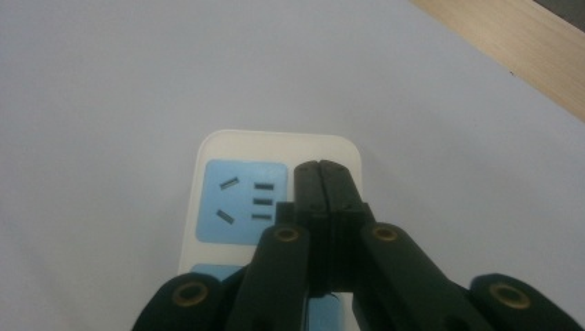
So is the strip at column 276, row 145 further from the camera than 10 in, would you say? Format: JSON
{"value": false}

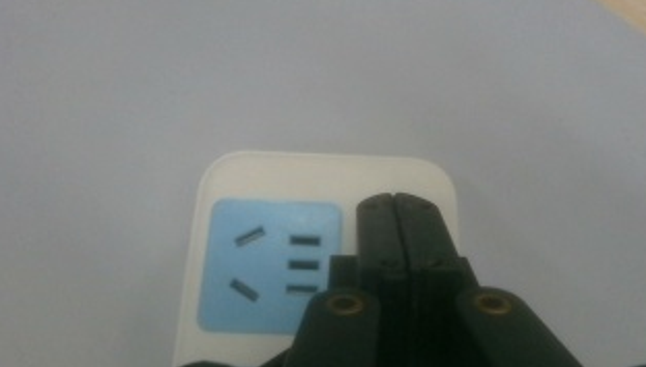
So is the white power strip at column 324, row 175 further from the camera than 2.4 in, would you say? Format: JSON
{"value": true}

